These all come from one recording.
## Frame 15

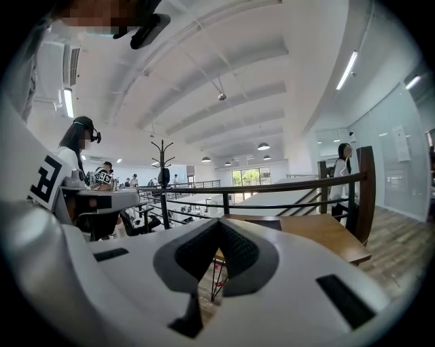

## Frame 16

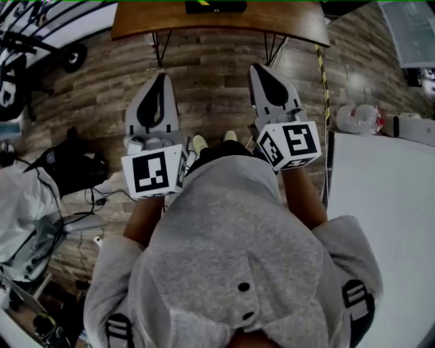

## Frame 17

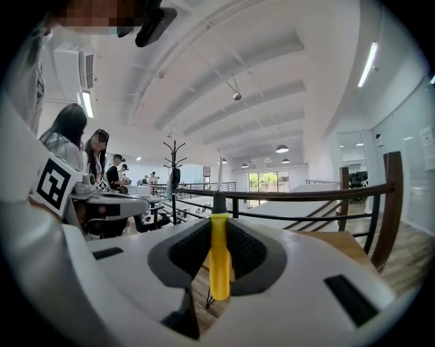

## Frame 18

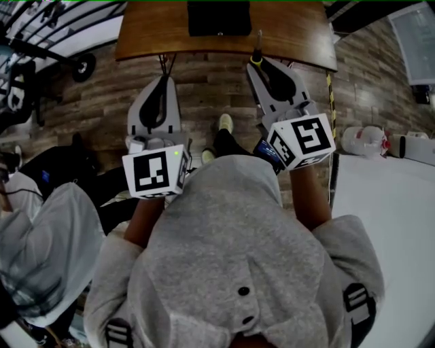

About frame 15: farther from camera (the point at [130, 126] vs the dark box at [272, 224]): The point at [130, 126]
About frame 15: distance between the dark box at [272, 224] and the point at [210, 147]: 22 feet
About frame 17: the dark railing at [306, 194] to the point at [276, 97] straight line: 11 feet
